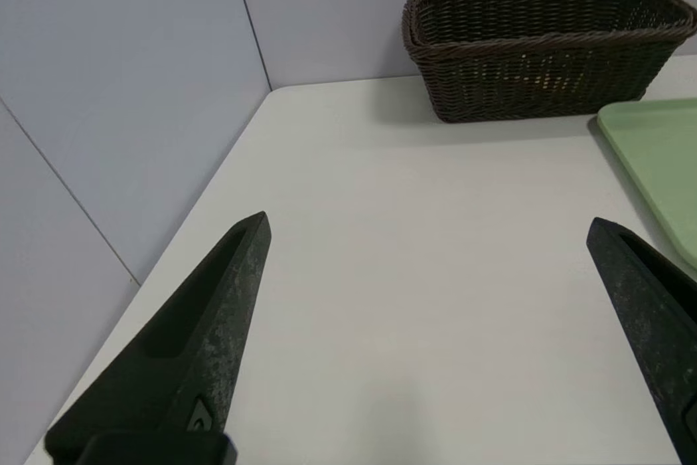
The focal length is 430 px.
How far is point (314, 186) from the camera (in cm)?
44.0
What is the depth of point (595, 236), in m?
0.119
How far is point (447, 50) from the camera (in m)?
0.419
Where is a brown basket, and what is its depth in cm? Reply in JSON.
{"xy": [549, 58], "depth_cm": 42.5}
